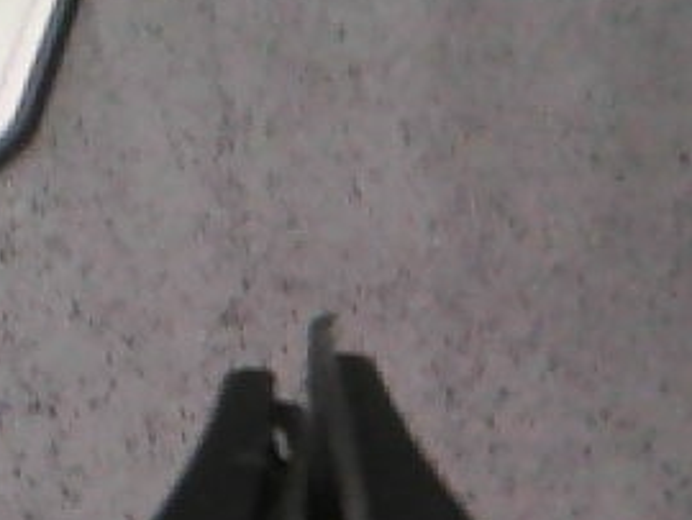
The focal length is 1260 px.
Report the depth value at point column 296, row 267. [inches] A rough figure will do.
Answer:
16
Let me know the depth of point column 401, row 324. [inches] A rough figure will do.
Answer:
16
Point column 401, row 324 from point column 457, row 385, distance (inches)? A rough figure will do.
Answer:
1
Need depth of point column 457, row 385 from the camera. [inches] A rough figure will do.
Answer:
15
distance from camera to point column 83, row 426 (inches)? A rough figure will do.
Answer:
15
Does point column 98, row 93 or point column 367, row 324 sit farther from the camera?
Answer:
point column 98, row 93
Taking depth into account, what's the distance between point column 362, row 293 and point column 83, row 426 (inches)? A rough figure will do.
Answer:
4
